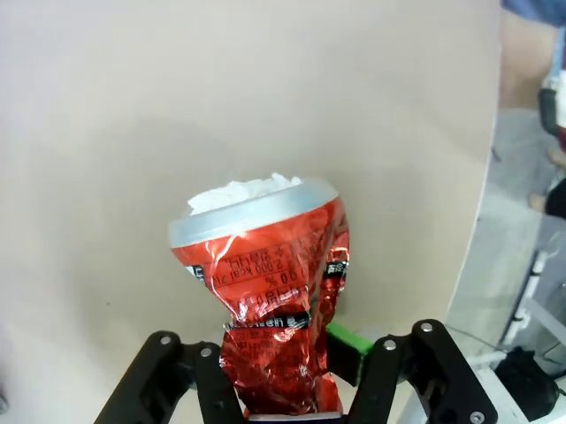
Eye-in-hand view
**Tell me the distance from the viewpoint to pixel (478, 269).**
116.2 cm

**Depth to the red can at (264, 283), please.**
8.7 cm

**Say how far pixel (492, 308) is from the red can at (264, 283).**
156.2 cm

**Which is at a greater distance from the camera, pixel (141, 71) or pixel (433, 291)?**
pixel (433, 291)

